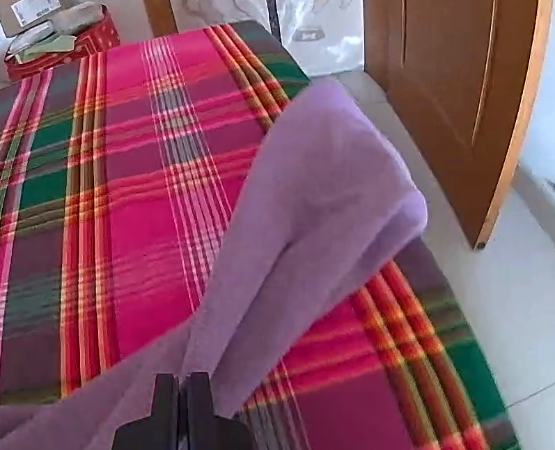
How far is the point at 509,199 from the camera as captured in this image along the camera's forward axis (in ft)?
3.992

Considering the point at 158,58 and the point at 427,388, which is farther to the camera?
the point at 158,58

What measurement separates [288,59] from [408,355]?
0.945 feet

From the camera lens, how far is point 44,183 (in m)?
0.275

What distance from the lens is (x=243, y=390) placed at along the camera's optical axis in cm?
16.1

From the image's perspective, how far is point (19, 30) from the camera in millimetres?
935

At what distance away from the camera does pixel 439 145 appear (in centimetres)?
124.5

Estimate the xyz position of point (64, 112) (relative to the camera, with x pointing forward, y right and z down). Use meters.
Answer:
(0.348, -0.190, -0.109)

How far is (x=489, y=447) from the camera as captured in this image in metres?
0.142

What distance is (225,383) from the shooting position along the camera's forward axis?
0.160 metres

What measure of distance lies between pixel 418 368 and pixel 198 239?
0.130 metres

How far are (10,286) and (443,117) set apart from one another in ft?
3.998

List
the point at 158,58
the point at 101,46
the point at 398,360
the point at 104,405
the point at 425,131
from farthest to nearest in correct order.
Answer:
the point at 425,131
the point at 101,46
the point at 158,58
the point at 398,360
the point at 104,405

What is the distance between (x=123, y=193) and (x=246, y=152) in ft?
0.273

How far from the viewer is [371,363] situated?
0.172 m

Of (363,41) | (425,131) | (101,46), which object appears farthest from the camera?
(363,41)

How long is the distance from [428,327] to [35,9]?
3.935 feet

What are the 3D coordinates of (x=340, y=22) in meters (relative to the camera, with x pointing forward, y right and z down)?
(1.658, 0.303, -0.853)

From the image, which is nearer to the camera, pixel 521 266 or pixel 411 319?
pixel 411 319

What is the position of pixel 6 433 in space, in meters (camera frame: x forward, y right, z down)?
(0.136, -0.111, 0.087)

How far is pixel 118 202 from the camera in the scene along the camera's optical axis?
252 mm

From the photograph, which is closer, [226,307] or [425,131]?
[226,307]
